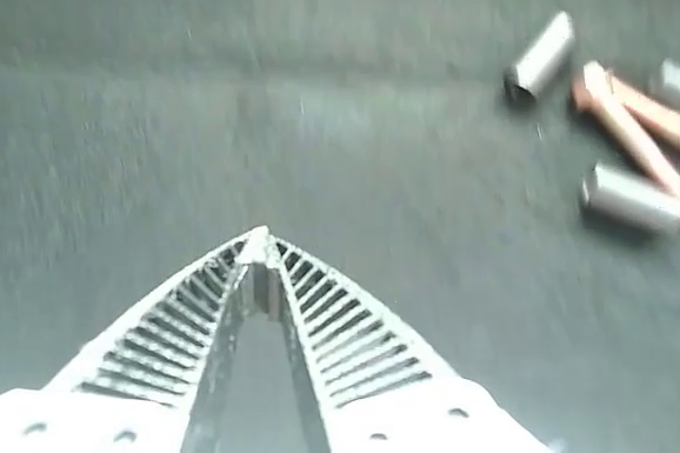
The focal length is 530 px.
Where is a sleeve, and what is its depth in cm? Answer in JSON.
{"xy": [542, 57], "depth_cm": 24.0}
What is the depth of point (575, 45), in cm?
24.3
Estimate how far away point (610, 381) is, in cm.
21.6
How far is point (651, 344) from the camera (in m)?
0.217
